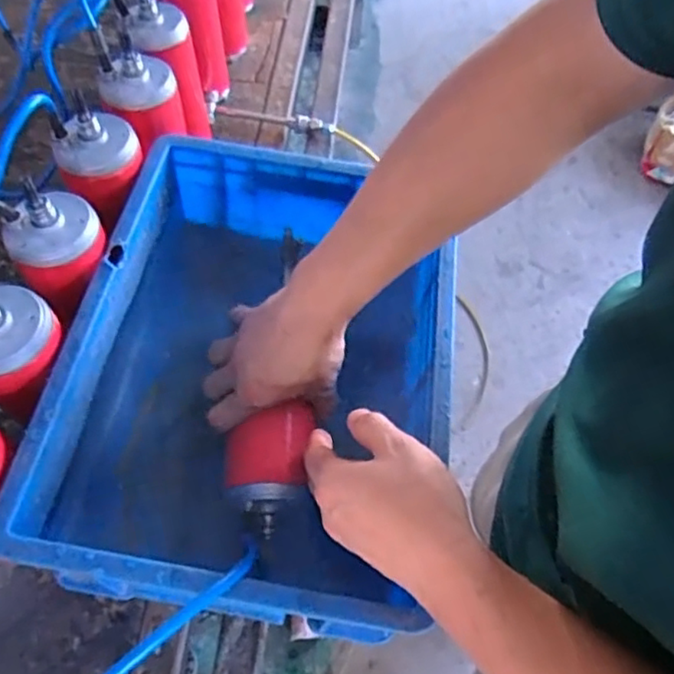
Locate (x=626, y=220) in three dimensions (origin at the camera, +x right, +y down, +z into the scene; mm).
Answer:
(809, -327, 1724)

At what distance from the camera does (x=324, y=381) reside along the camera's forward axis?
50.4 centimetres

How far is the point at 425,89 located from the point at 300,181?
1785 millimetres

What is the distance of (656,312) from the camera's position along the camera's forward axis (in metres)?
0.299

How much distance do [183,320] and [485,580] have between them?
374mm

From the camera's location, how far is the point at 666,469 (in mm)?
275

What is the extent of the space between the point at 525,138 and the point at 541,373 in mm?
1236

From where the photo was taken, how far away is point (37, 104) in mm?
490

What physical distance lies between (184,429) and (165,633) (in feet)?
0.736

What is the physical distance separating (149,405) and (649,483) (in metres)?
0.409

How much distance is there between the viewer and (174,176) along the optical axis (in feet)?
1.988

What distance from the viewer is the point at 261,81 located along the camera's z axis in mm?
862

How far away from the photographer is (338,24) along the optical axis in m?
0.930

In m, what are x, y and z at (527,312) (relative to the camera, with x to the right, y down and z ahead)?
(0.496, -0.063, 1.609)

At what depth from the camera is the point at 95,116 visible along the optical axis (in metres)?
0.534

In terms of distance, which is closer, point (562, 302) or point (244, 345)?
point (244, 345)

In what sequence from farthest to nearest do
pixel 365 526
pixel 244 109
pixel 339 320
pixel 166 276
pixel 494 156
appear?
1. pixel 244 109
2. pixel 166 276
3. pixel 339 320
4. pixel 494 156
5. pixel 365 526

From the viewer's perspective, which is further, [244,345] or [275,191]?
[275,191]

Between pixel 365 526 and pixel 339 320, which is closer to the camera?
pixel 365 526

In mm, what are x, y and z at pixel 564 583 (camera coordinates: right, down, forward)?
(142, 154, 389)

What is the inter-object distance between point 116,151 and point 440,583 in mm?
453

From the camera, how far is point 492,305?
5.262 ft

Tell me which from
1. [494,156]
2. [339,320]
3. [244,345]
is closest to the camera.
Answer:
[494,156]
